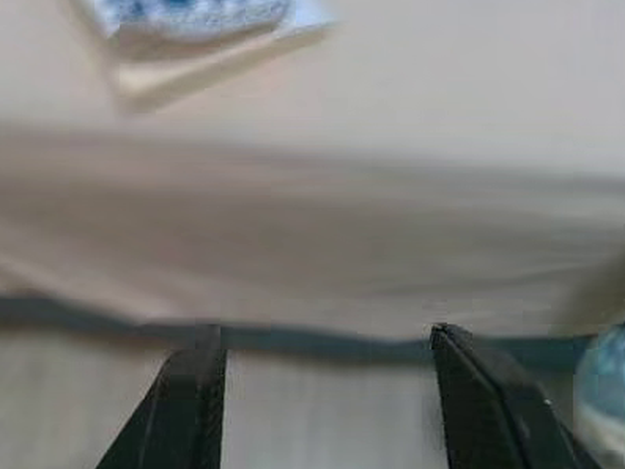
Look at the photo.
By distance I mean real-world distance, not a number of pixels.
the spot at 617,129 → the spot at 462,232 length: 11.6 centimetres
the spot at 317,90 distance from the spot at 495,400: 34.8 centimetres
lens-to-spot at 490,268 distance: 48.5 centimetres
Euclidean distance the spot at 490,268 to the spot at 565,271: 5.4 centimetres
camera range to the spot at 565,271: 47.9 centimetres
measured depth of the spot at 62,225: 48.7 centimetres
